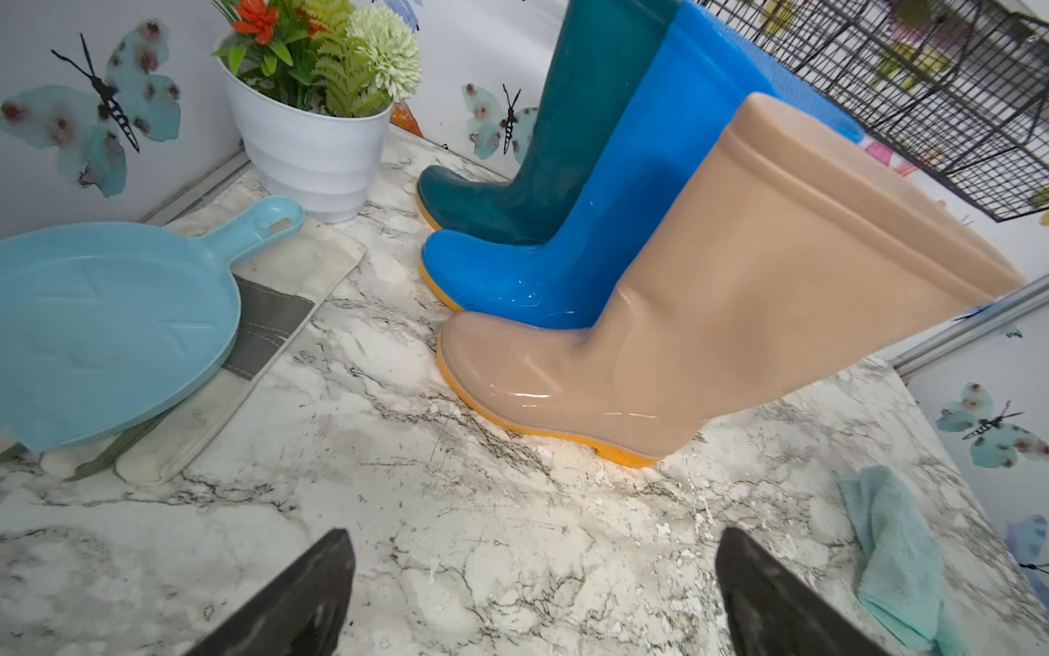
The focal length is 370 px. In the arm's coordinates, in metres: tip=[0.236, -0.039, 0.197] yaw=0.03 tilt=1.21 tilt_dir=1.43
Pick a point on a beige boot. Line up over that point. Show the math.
Beige boot: at (803, 261)
Where the gripper would land: (407, 617)
Error right in the picture ≈ 0.132 m
Error up in the picture ≈ 0.121 m
Picture right, in the arm's axes = (cos(yaw), sin(yaw)) = (cos(0.03), sin(0.03)) = (1.000, 0.030)
Picture up, in the arm's axes = (-sin(yaw), cos(yaw)) = (-0.030, 1.000)
Move = error right × picture right + error up × picture up = 0.132 × (1.000, 0.030) + 0.121 × (-0.030, 1.000) = (0.128, 0.125) m
Goal = tip + move = (0.236, -0.039) + (0.128, 0.125) = (0.364, 0.086) m
Distance to move = √(0.128² + 0.125²) = 0.179 m
Lined up before the move (within 0.02 m)? 0.179 ≥ 0.02, so no
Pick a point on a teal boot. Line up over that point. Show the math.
Teal boot: at (610, 39)
Where the gripper would land: (407, 617)
Error right in the picture ≈ 0.047 m
Error up in the picture ≈ 0.318 m
Picture right, in the arm's axes = (cos(yaw), sin(yaw)) = (cos(0.03), sin(0.03)) = (1.000, 0.030)
Picture up, in the arm's axes = (-sin(yaw), cos(yaw)) = (-0.030, 1.000)
Move = error right × picture right + error up × picture up = 0.047 × (1.000, 0.030) + 0.318 × (-0.030, 1.000) = (0.037, 0.319) m
Goal = tip + move = (0.236, -0.039) + (0.037, 0.319) = (0.273, 0.280) m
Distance to move = √(0.037² + 0.319²) = 0.321 m
Lined up before the move (within 0.02 m)? 0.321 ≥ 0.02, so no
